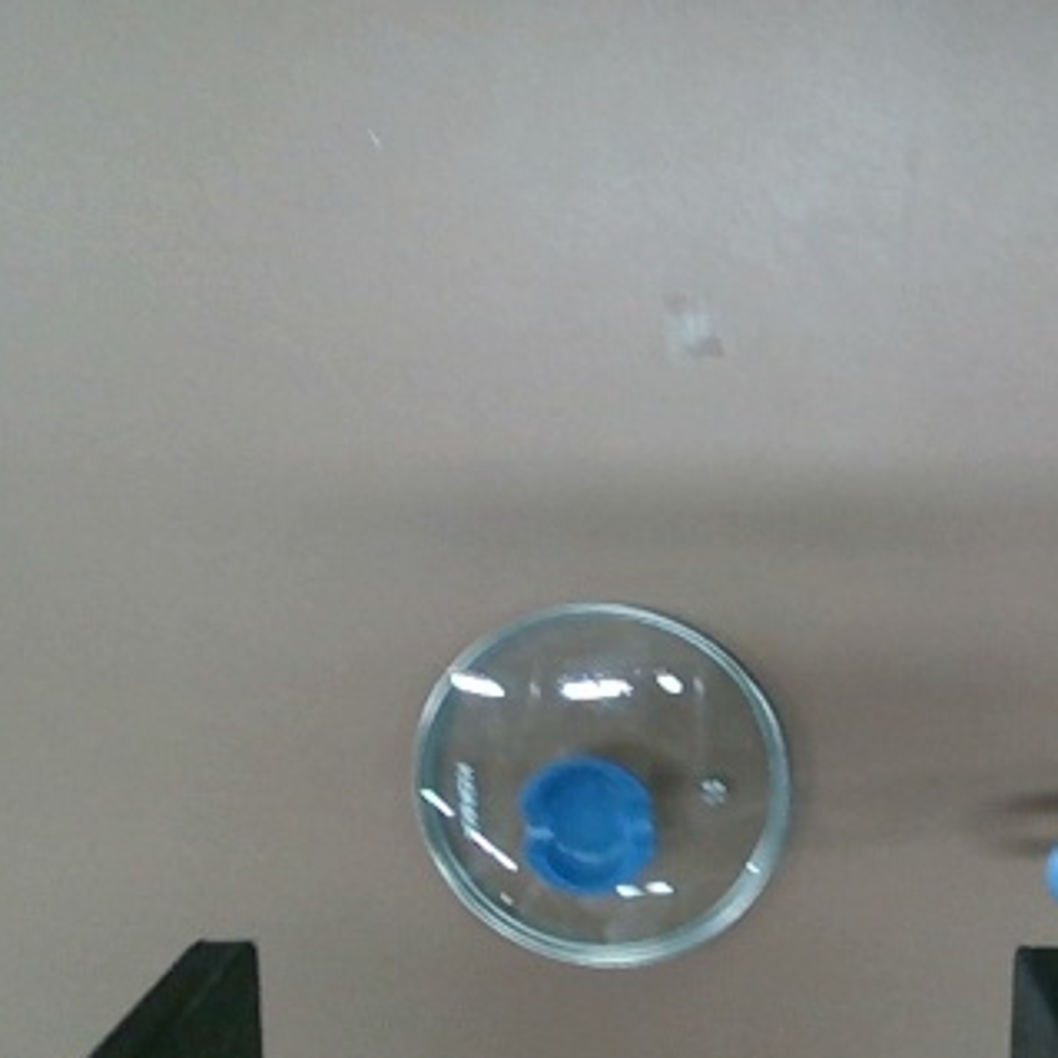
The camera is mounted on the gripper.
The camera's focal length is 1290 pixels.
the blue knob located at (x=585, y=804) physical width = 2 in
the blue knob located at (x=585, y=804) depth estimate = 21 in
